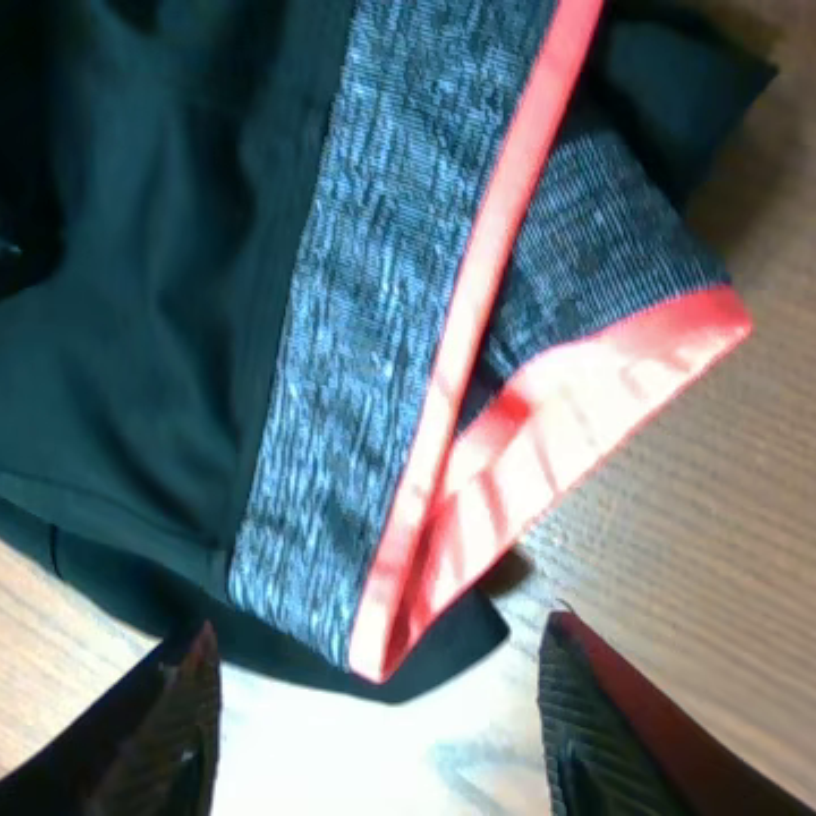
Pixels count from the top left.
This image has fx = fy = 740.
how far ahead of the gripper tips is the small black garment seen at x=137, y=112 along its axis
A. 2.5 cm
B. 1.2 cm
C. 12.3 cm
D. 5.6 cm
C

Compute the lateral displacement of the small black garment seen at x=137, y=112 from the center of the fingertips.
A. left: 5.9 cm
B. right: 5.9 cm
A

